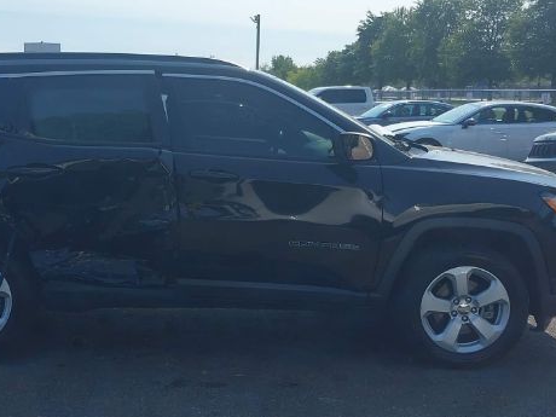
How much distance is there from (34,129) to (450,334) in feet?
9.67

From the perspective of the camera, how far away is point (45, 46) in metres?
8.40

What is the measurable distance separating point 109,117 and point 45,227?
0.82m

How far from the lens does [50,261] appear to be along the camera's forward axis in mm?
5915

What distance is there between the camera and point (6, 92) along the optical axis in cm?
598

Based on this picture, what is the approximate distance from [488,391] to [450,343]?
16.5 inches

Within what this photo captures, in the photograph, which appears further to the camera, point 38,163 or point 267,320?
point 267,320

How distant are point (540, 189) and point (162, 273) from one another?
2.49 m

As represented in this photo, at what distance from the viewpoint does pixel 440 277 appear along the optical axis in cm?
611

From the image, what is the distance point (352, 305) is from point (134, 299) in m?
1.38

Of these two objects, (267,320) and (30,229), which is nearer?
(30,229)

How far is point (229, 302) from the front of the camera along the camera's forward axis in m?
6.01

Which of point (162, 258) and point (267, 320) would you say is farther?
point (267, 320)

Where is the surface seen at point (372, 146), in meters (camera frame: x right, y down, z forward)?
(0.59, -0.39, 6.04)

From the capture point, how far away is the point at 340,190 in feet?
19.7

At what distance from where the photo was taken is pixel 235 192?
5.92 meters

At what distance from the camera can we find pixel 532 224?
20.4 ft

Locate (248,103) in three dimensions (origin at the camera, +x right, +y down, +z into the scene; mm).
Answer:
(-191, -674, 6098)

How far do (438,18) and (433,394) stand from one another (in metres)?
58.3

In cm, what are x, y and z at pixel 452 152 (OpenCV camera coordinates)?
(123, -39, 686)

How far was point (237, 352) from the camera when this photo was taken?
21.1 ft
